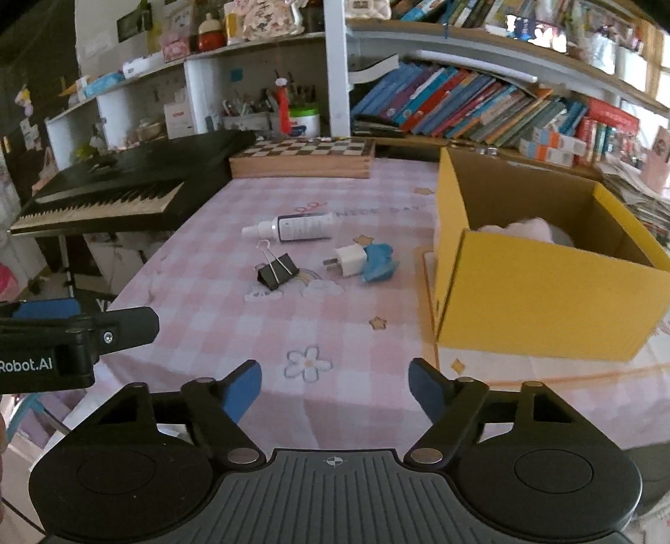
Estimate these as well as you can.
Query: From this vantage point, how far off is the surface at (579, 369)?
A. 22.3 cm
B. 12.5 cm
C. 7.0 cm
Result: A.
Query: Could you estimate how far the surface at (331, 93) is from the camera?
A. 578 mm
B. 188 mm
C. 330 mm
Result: A.
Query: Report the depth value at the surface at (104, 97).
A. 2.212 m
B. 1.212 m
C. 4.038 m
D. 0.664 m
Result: D.
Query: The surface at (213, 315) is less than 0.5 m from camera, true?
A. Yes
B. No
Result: A.
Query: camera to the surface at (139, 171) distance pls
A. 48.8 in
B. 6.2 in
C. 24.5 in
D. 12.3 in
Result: C.
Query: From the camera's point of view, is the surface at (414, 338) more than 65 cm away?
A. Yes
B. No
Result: B.
